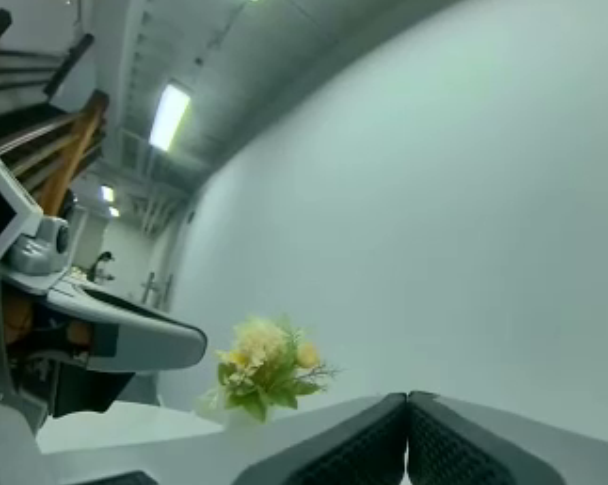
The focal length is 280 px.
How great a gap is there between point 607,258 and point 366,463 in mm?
365

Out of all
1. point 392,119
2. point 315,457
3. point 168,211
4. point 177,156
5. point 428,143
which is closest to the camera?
point 315,457

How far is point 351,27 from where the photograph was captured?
48.59 inches

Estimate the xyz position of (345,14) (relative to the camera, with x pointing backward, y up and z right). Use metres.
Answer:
(-1.174, 1.112, 0.117)

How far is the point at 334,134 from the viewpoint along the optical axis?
0.934 meters

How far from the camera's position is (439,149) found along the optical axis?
1.673 feet

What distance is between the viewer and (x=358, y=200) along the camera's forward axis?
0.682 meters

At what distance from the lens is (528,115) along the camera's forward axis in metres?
0.357

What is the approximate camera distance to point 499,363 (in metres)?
0.291

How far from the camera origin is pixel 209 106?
219.3 centimetres

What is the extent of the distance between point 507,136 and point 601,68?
0.217 metres

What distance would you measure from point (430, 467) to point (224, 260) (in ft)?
4.534

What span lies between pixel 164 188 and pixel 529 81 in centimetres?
394.0

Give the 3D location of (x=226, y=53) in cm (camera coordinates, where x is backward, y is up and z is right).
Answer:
(-164.6, 113.9, -54.4)

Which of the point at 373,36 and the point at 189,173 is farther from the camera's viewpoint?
the point at 189,173

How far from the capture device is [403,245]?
1.673ft

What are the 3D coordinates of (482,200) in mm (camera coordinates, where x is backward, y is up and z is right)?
(-392, 72, 284)

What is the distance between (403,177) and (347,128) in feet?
1.246

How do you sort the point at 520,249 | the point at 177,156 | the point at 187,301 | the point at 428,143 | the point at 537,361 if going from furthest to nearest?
the point at 177,156, the point at 187,301, the point at 428,143, the point at 520,249, the point at 537,361

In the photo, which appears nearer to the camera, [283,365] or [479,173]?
[283,365]

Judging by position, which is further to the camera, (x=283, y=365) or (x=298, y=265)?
(x=298, y=265)

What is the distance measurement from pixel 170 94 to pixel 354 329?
6.119 ft

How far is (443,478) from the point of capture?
6.9 cm
